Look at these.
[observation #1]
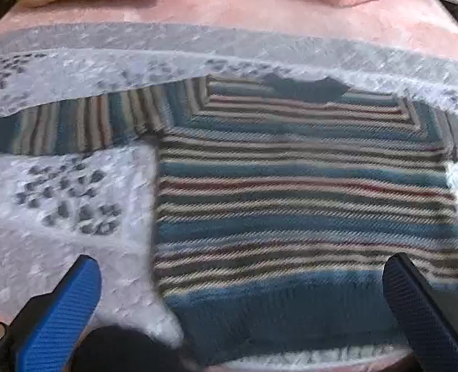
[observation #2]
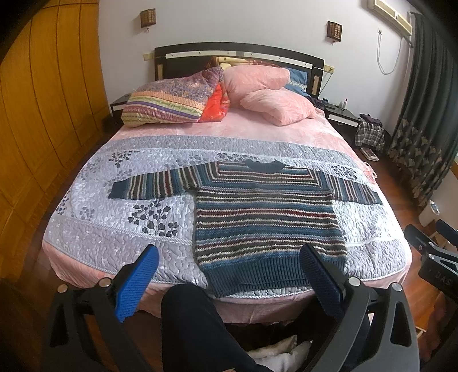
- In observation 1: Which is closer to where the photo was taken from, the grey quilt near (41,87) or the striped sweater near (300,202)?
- the striped sweater
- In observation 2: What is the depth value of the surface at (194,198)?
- 62.8 cm
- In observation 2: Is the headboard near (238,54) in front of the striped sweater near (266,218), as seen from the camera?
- no
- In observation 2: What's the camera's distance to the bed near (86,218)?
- 52.2 cm
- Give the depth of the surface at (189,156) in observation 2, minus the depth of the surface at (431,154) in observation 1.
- 19.9 cm
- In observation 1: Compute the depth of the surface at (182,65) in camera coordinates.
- 74.9 cm
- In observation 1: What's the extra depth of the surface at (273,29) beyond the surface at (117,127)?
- 26.4 cm
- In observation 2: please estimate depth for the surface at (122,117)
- 99.4 cm
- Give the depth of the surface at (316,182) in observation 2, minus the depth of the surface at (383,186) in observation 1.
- 14.5 cm
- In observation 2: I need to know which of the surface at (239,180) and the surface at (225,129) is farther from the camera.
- the surface at (225,129)
